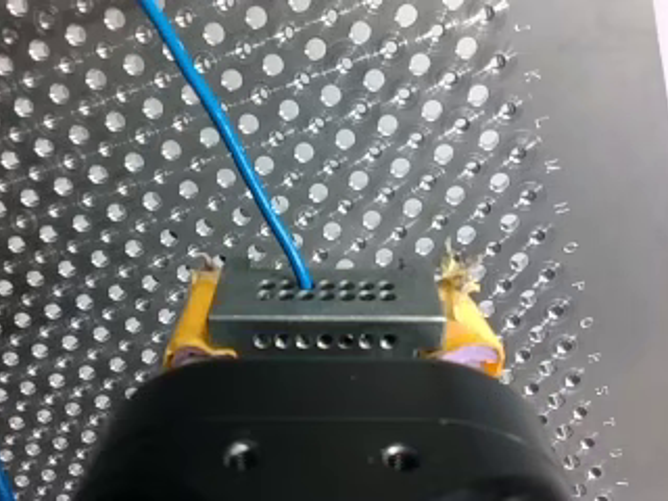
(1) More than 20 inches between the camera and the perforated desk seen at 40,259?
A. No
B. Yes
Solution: A
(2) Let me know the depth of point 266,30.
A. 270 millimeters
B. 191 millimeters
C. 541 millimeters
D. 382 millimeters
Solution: A
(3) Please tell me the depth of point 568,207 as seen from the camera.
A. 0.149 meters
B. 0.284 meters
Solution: B
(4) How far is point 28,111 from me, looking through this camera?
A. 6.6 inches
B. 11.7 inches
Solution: B
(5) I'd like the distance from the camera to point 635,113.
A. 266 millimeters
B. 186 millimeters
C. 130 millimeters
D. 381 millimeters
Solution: A
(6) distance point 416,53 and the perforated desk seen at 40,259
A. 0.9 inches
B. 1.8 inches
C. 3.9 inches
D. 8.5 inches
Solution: D
